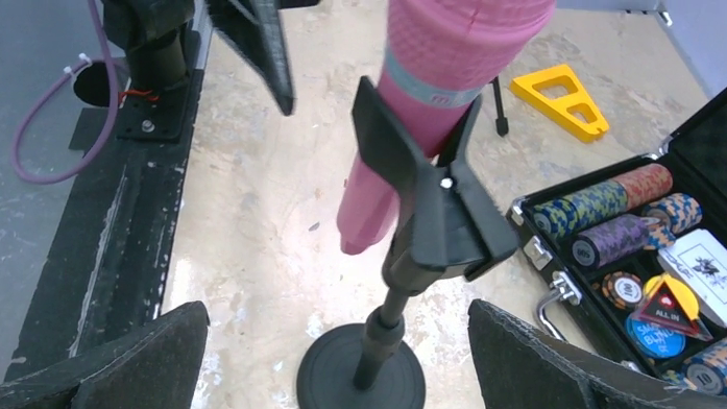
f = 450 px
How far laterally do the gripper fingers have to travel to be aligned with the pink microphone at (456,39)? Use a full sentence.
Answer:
I need to move sideways to line up with the pink microphone at (456,39), and the move is 3.2 centimetres to the right.
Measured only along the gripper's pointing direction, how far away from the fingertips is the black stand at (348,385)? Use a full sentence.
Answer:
For the fingertips to be even with the black stand at (348,385), the arm must advance 9.9 centimetres.
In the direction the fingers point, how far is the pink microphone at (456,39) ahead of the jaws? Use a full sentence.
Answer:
Depth-wise, along the approach, the pink microphone at (456,39) lies in front of the fingers by 3.9 centimetres.
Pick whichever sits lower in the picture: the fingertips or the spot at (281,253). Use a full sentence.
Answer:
In the picture, the fingertips appear lower than the spot at (281,253).
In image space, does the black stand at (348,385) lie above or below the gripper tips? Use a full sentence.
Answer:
In the picture, the black stand at (348,385) is below the gripper tips.
